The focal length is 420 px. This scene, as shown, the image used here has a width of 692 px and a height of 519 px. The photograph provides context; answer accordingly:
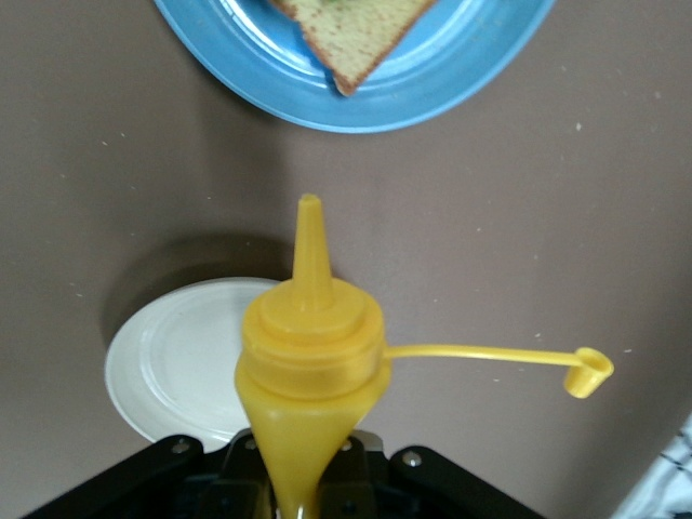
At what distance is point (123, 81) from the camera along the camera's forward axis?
0.218 metres

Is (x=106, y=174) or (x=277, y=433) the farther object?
(x=106, y=174)

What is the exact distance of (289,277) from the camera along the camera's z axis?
29.8 cm

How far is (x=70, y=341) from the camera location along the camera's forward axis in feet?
1.005

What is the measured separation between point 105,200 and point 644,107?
0.339m

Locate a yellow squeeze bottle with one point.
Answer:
(311, 346)

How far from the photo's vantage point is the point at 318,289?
10.3cm

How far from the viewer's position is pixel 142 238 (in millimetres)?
268

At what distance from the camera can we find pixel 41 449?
36.9 cm

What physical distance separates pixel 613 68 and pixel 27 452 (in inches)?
21.23

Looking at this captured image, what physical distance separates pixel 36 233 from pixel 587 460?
1.938 ft

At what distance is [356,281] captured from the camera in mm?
308

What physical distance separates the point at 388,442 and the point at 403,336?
0.483 feet

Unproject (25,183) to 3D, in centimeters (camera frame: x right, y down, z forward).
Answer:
(-18.8, -4.5, 24.1)

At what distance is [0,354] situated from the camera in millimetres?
305

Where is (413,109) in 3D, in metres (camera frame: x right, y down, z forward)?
(0.035, -0.081, 0.223)

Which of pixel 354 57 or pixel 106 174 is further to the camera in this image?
pixel 106 174

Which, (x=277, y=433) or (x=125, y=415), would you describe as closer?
(x=277, y=433)
